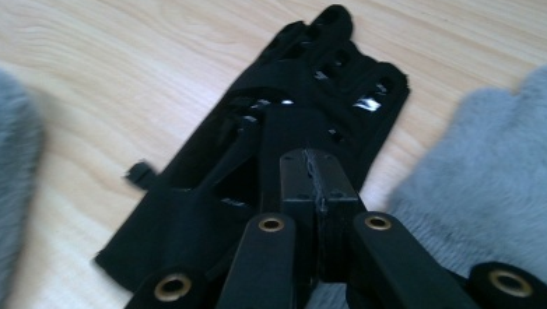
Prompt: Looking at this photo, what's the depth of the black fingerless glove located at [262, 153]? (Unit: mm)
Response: 151

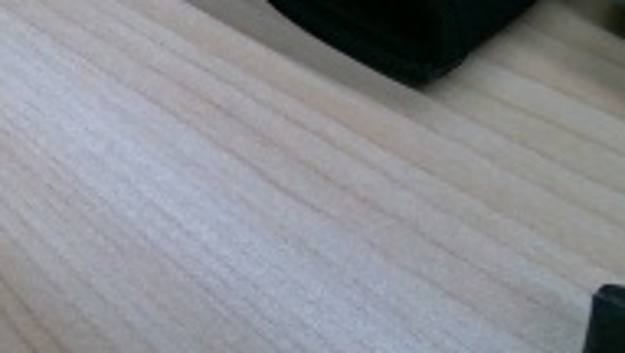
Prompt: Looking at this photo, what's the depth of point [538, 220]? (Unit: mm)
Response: 121

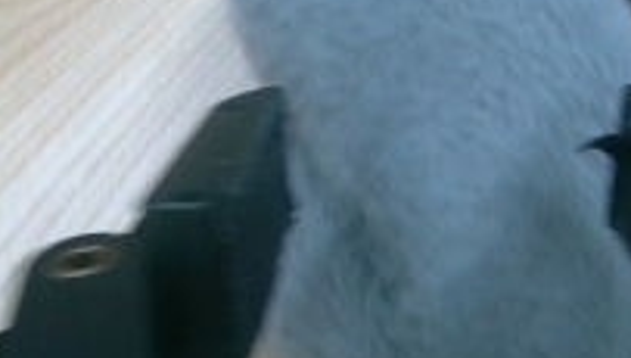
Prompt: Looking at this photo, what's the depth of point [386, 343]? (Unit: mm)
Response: 141

